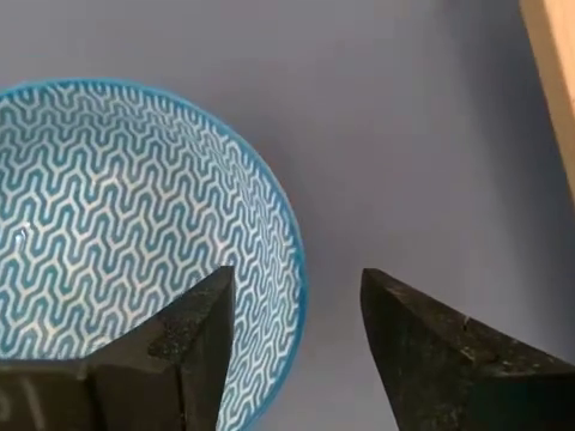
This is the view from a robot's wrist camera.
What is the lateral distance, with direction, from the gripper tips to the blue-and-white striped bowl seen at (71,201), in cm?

7.0 cm left

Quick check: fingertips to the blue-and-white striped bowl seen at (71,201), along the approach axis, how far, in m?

0.020 m

